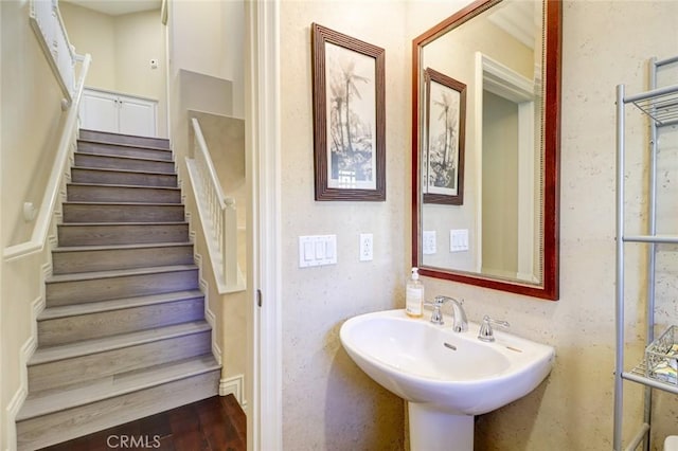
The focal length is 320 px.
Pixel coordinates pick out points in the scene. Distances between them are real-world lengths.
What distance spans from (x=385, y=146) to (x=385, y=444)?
1.32 metres

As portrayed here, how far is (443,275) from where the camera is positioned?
1301mm

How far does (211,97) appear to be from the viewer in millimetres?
3648

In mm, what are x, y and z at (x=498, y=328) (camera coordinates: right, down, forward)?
(555, 360, 1104)

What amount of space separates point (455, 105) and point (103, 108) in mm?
5868

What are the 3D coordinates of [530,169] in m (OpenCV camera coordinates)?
(0.63, -0.18, 1.04)

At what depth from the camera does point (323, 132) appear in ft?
3.96

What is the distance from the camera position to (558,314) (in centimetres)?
97

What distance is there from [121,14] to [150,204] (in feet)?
14.9

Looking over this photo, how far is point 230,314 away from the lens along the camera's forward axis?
89.0 inches

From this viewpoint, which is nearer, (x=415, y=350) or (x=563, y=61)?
(x=563, y=61)

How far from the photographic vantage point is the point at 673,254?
0.78m

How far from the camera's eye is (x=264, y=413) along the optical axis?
44.4 inches

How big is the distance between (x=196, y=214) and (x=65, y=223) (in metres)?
1.11

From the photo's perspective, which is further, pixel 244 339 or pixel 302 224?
pixel 244 339

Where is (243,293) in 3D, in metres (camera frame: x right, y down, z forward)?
(-0.70, 0.50, 2.30)

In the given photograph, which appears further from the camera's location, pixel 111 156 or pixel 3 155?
pixel 111 156

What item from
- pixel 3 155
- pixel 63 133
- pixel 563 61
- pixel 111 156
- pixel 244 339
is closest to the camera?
pixel 563 61

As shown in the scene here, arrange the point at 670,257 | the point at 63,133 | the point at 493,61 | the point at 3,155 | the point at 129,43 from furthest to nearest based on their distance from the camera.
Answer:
the point at 129,43
the point at 63,133
the point at 3,155
the point at 493,61
the point at 670,257

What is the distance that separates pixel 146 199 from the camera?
3473 millimetres

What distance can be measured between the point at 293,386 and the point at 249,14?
4.53 feet

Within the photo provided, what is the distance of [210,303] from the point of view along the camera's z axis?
101 inches

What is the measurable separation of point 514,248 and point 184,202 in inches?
133
